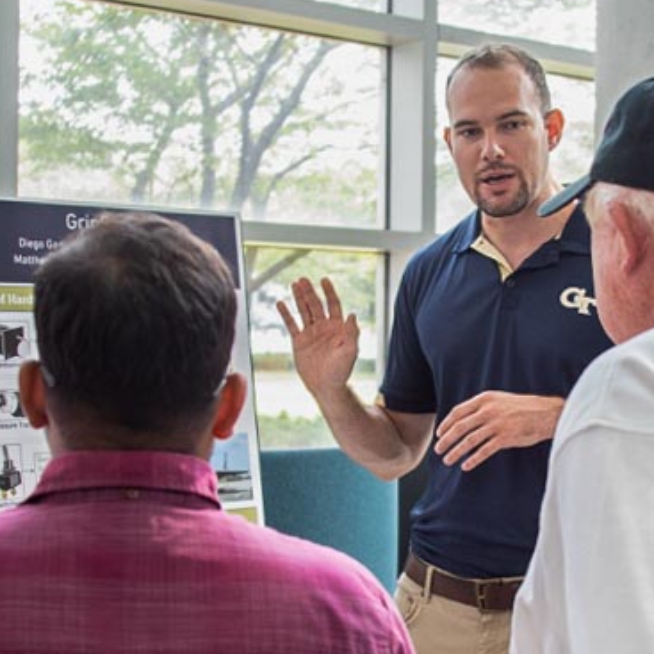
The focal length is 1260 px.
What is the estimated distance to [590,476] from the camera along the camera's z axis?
3.37ft

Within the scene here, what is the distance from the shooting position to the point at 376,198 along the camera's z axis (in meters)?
4.35

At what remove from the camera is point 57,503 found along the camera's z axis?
105cm

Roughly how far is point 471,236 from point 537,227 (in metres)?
0.13

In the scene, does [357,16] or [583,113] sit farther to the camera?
[583,113]

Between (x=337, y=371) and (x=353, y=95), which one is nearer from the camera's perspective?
(x=337, y=371)

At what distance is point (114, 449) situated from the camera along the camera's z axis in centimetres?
107

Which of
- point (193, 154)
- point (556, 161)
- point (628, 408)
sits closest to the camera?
point (628, 408)

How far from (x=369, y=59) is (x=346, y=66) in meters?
0.11

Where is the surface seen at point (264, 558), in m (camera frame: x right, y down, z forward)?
(-0.05, 0.20, 1.06)

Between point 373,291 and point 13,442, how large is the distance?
86.3 inches

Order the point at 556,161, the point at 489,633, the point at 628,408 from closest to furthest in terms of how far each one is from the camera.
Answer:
the point at 628,408
the point at 489,633
the point at 556,161

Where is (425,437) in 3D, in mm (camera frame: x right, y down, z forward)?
(199, 225, 2575)

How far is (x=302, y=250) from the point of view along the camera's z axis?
4.10m

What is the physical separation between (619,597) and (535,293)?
1370mm

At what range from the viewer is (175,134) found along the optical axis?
12.7 feet

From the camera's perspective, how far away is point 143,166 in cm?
379

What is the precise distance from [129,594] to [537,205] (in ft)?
5.23

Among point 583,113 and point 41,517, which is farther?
point 583,113

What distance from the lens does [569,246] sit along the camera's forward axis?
2324 mm

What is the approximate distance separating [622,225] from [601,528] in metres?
0.34

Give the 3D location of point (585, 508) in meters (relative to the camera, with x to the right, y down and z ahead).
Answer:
(0.21, 0.15, 1.02)

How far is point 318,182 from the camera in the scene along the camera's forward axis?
13.7ft
